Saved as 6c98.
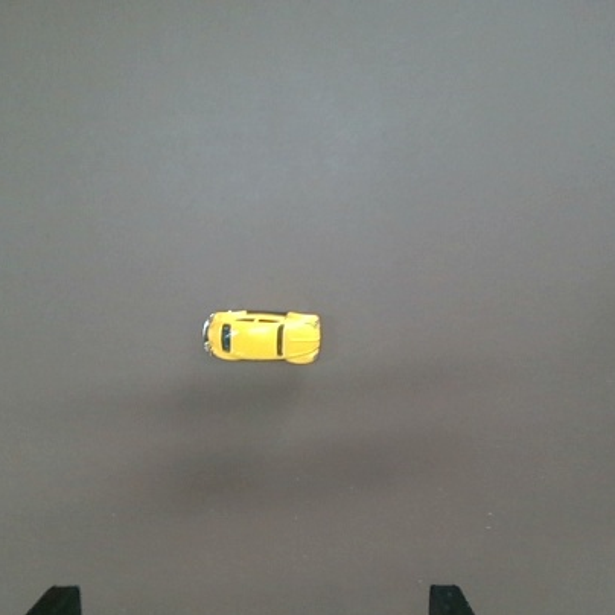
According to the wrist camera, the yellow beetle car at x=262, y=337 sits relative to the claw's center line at 6 cm up.
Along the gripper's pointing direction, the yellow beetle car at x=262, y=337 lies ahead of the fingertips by 38 cm.
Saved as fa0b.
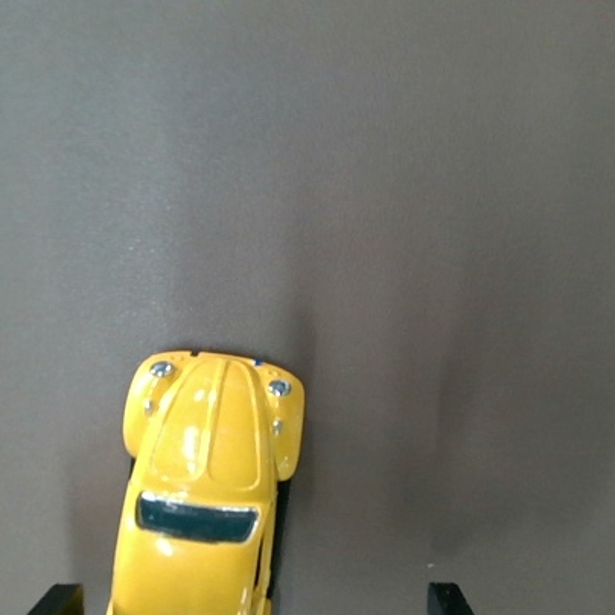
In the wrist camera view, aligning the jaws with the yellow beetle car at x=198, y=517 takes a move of 1 cm to the left and 3 cm up.
